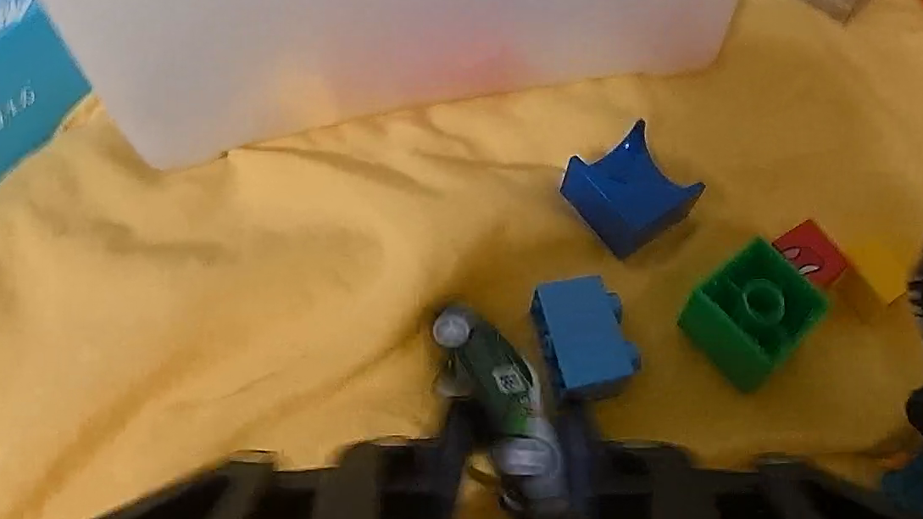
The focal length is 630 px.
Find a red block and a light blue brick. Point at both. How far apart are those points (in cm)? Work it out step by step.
Red block: at (812, 255), depth ≈ 17.6 cm
Light blue brick: at (583, 340), depth ≈ 16.7 cm
Difference in the image plane ≈ 7.5 cm
Depth difference = 17.6 − 16.7 = 0.9 cm
Distance = √(difference in the image plane² + depth difference²) = √(7.5² + 0.9²) = 7.6 cm
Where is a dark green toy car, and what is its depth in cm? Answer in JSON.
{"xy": [503, 382], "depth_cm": 14.3}
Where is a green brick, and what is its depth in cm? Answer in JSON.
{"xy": [753, 315], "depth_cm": 16.4}
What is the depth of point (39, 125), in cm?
21.6
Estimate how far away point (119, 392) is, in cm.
15.7
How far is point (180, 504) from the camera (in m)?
0.079
